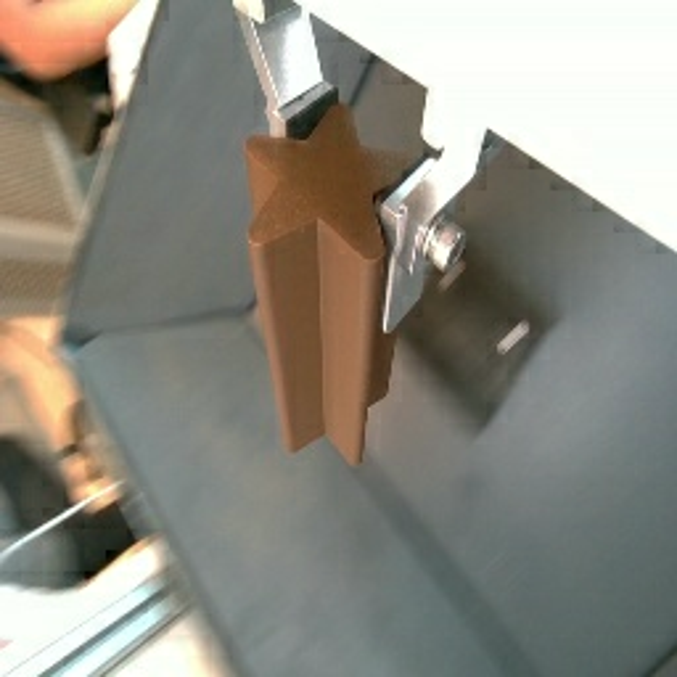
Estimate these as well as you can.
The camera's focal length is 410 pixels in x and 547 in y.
viewer distance to the point at <588, 371>: 14.9 inches.
the point at <255, 78> distance to camera: 17.9 inches.
dist the point at <479, 493> to the point at <115, 231>: 18.7 inches.
the point at <479, 493> z-depth: 16.9 inches.
range the point at <220, 107> to the point at <392, 649>: 18.5 inches.
camera depth of the point at <115, 231>: 19.5 inches.
the point at <604, 429> z-depth: 14.8 inches.
